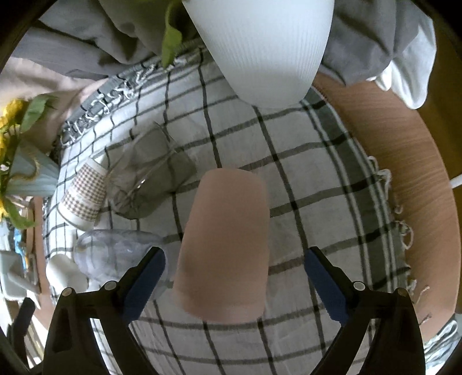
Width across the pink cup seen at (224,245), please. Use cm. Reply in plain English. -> A gripper closing on the pink cup seen at (224,245) needs an opening of about 6.2 cm.
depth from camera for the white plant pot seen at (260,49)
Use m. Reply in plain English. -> The white plant pot seen at (260,49) is at a depth of 0.107 m.
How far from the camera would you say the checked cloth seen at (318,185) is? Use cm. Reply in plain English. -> The camera sees the checked cloth seen at (318,185) at a depth of 16.5 cm.
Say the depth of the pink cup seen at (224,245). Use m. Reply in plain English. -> The pink cup seen at (224,245) lies at roughly 0.110 m from the camera.
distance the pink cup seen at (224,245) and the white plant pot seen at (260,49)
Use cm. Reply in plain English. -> The pink cup seen at (224,245) and the white plant pot seen at (260,49) sit about 15.4 cm from each other.
